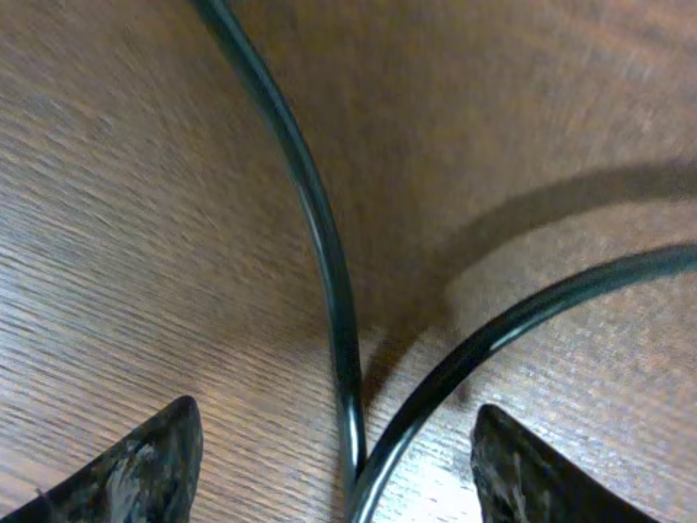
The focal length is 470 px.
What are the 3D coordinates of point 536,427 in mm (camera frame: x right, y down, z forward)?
(43, 38, 107)

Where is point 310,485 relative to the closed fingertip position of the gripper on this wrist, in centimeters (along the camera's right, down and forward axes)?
(-0.7, 1.8, 1.5)

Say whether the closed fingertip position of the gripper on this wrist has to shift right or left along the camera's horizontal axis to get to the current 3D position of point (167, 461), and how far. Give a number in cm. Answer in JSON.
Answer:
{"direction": "left", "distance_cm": 2.7}

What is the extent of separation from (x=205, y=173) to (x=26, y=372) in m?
0.06

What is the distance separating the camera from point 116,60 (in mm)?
95

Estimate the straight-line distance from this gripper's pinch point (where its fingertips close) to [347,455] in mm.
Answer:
16

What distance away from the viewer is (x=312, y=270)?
10.2 cm

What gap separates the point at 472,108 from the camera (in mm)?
96

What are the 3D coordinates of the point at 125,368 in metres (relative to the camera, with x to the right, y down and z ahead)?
(-0.051, 0.024, 0.106)

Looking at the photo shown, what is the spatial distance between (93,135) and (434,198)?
0.07m

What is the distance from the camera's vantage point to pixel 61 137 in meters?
0.10

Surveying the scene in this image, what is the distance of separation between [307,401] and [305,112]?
6.3cm

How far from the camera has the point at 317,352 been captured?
10.5 cm

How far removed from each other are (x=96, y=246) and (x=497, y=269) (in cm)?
8.7

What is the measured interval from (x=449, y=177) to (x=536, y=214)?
0.02 meters

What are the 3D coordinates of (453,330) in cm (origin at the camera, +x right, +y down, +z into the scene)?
(2.3, 1.5, 10.4)

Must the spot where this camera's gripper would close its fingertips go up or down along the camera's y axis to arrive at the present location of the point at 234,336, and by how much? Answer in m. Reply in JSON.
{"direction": "up", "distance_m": 0.018}

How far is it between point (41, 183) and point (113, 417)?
0.06 meters

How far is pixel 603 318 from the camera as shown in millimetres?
103

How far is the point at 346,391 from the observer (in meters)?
0.10

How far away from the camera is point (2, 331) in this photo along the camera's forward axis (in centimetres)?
10.5

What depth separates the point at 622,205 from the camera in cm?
9.9
